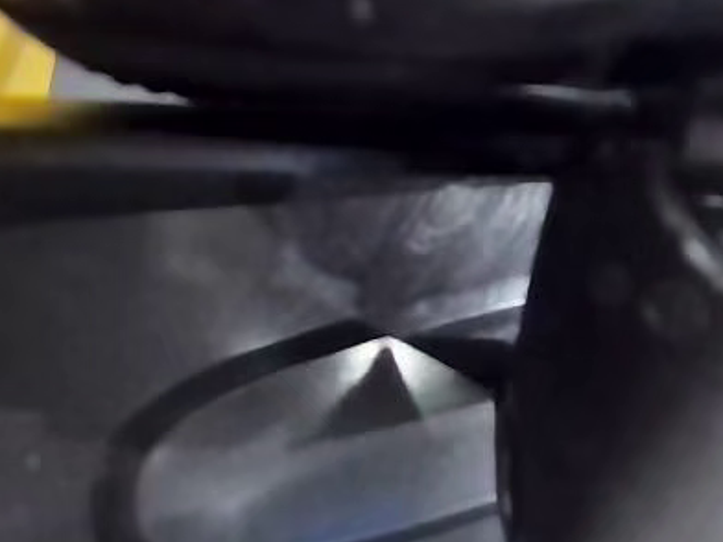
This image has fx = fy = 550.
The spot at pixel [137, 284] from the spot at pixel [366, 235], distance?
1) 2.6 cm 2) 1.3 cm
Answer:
1
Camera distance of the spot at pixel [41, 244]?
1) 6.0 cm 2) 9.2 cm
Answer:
1
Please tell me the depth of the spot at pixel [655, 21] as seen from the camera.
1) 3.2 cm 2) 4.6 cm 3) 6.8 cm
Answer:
2
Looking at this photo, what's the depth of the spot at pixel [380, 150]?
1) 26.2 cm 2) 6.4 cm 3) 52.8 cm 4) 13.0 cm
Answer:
2
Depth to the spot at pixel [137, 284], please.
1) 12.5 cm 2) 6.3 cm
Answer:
2
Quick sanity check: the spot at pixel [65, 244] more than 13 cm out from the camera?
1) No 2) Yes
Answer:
1
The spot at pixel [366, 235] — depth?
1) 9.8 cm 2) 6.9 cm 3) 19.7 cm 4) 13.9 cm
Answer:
2
